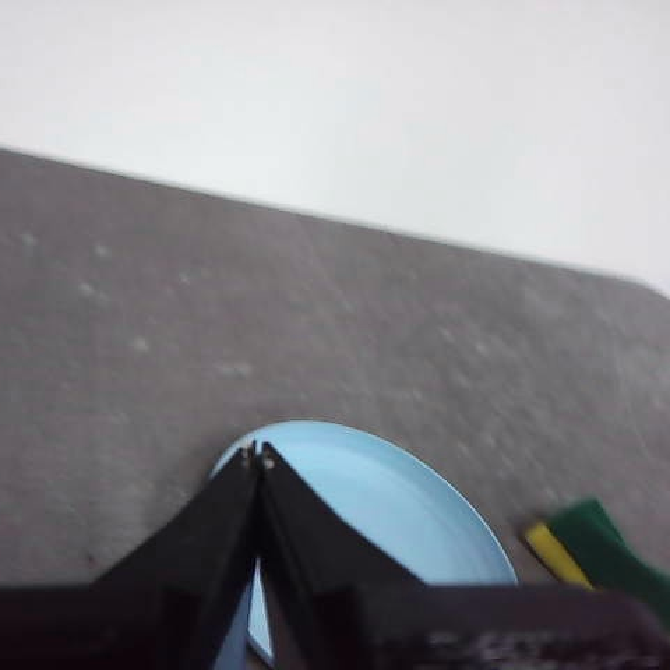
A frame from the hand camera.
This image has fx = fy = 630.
Would the jaws have to travel up or down in the wrist-cam image to be aimed directly at the plate at (392, 499)? Tell me briefly.
Go down.
Test item: indicate whether the plate at (392, 499) is located left or right of the gripper. Tell me briefly.
The plate at (392, 499)? right.
